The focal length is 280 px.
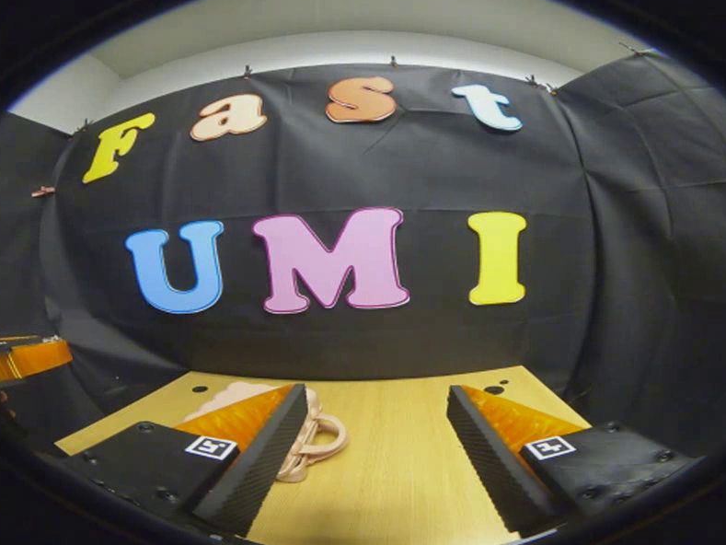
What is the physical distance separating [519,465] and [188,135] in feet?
3.292

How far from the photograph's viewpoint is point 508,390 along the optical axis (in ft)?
1.882

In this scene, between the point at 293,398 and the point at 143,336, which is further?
the point at 143,336

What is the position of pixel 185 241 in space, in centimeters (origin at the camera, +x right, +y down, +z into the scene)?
(-49.7, -11.0, 65.4)

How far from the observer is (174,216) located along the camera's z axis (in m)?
0.648

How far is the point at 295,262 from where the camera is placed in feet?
2.127

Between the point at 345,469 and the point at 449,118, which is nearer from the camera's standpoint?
the point at 345,469

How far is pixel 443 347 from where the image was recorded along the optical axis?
0.695 metres

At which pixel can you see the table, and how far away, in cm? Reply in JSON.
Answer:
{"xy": [397, 475], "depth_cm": 33.9}

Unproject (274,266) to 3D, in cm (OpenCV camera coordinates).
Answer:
(-21.3, -1.9, 65.0)

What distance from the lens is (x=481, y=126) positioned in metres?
0.597

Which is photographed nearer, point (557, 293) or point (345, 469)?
point (345, 469)

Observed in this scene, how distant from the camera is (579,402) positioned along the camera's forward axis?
0.623 meters

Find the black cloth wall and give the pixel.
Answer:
(654,245)

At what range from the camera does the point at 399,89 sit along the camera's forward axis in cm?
58.3

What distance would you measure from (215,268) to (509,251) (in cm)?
76.6

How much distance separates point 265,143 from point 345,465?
0.839 meters

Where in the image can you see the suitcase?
(306, 438)

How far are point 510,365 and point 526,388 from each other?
143mm

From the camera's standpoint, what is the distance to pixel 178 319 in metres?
0.684
